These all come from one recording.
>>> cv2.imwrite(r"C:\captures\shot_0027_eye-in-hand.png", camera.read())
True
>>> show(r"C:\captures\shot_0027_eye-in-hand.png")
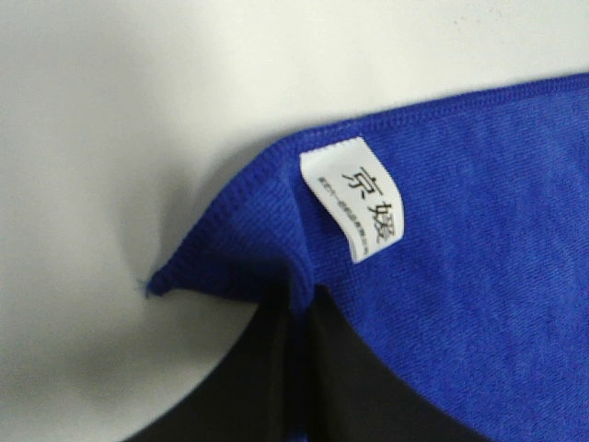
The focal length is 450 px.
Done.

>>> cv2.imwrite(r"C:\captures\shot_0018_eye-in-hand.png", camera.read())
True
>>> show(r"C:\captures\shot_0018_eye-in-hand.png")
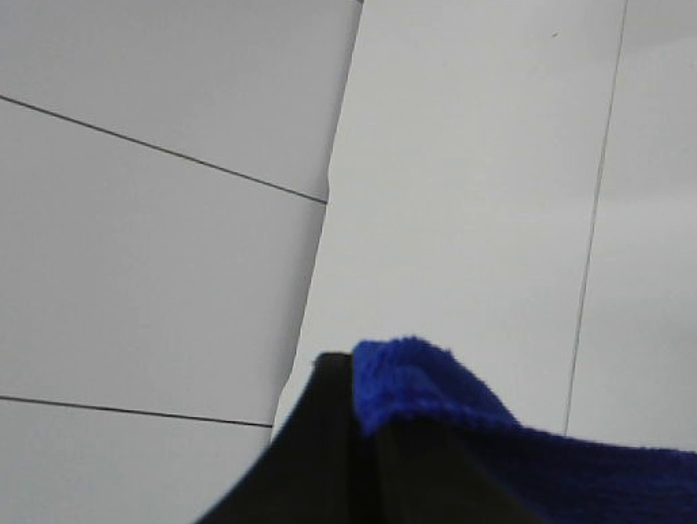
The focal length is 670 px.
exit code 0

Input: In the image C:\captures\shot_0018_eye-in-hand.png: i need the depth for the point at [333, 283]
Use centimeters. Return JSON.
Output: {"value_cm": 110.6}
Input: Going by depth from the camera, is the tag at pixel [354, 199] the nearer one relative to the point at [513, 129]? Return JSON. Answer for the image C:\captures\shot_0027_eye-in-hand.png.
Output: {"value": true}
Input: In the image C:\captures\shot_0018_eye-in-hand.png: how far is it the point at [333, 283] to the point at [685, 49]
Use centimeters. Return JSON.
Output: {"value_cm": 62.9}
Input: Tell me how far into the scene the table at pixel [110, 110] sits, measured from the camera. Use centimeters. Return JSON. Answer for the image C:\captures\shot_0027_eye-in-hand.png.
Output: {"value_cm": 10.1}
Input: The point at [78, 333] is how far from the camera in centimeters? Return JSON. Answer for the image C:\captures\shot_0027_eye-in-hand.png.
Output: {"value_cm": 9.9}
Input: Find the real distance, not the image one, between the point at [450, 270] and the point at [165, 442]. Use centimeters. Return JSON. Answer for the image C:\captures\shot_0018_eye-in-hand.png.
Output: {"value_cm": 54.6}
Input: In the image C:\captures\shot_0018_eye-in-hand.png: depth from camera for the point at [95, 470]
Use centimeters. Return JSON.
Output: {"value_cm": 102.7}
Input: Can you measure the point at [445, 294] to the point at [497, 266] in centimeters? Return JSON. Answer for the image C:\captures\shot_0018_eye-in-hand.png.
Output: {"value_cm": 9.2}
